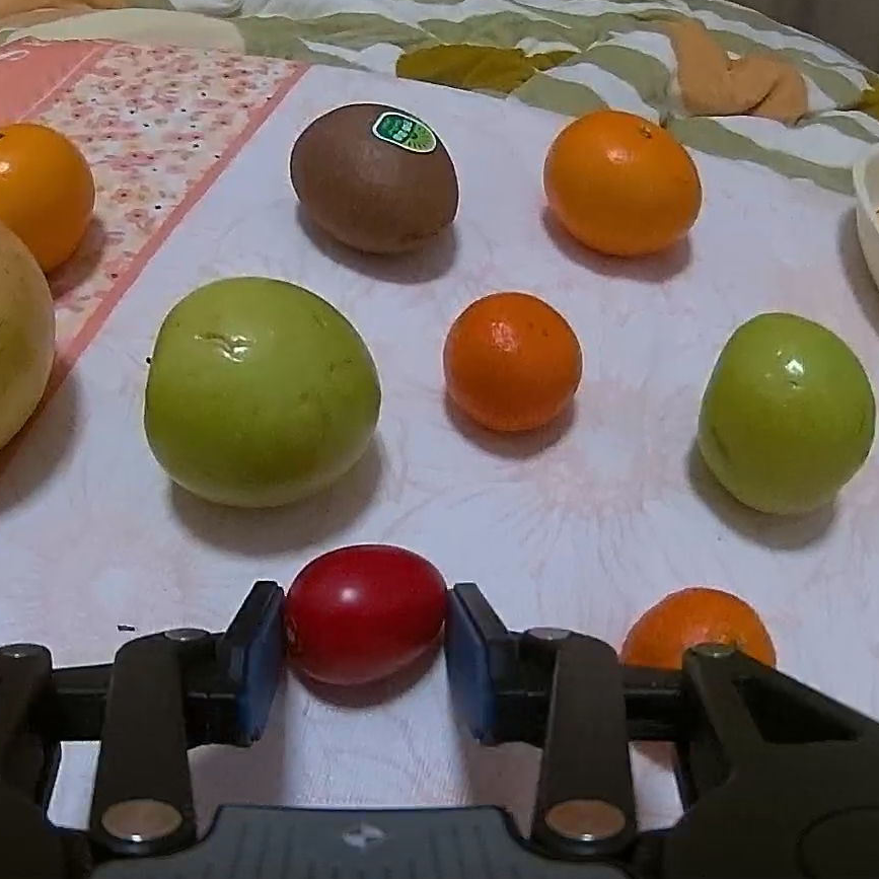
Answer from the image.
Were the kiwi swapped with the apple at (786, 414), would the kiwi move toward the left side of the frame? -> no
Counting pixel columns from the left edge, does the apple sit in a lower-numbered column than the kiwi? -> no
